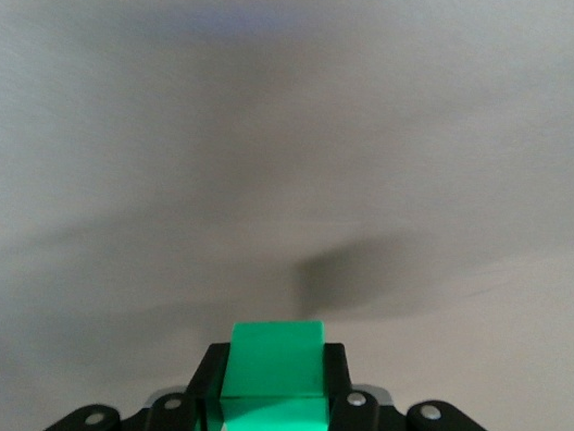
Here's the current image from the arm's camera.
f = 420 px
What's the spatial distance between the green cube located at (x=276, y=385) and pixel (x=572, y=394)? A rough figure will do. 20 cm
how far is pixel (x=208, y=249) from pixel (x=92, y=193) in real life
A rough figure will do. 5 cm
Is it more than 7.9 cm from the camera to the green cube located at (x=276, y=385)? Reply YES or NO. YES
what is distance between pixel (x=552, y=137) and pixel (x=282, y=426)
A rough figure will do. 15 cm
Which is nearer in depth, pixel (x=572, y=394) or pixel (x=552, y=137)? pixel (x=552, y=137)
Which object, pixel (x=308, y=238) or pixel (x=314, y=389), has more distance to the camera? pixel (x=308, y=238)
